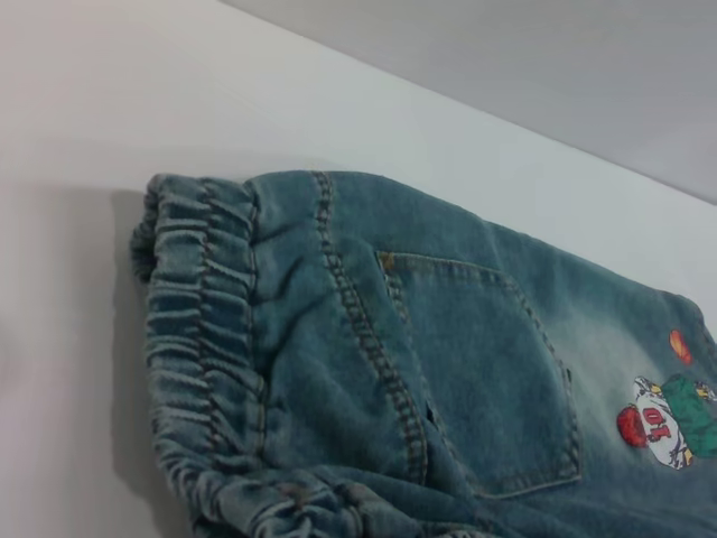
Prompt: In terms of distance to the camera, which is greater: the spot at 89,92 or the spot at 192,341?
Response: I think the spot at 89,92.

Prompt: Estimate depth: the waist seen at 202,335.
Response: Roughly 24cm from the viewpoint.

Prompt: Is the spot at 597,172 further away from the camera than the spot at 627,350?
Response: yes

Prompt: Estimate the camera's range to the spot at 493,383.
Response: Estimated at 35cm.

